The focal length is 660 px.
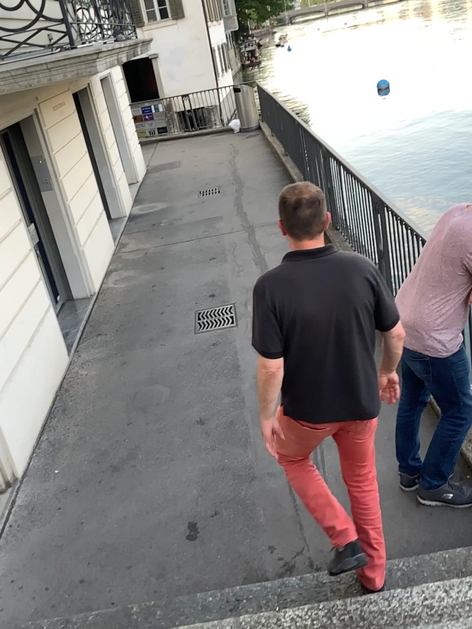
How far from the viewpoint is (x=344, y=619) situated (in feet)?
8.60

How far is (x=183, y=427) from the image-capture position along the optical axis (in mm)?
4758

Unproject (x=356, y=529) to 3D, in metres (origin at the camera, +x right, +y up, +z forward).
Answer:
(0.53, -0.94, 2.92)

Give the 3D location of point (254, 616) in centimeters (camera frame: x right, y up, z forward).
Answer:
(8, -126, 280)

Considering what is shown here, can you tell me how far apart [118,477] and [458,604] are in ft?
7.82

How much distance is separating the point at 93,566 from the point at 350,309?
2211mm

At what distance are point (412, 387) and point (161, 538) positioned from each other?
1.63 m

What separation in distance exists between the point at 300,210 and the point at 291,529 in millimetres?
2021

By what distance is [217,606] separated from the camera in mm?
3082

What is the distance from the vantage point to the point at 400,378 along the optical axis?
11.4 feet

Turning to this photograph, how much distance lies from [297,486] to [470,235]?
1346 millimetres

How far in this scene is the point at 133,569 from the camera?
356 cm

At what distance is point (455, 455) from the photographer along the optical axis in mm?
3772

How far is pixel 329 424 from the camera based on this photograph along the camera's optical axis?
260cm

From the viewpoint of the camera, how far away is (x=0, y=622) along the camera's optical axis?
3228mm

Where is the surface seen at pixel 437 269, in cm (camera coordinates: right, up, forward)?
(95, 21, 312)

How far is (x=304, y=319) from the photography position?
2.37 meters
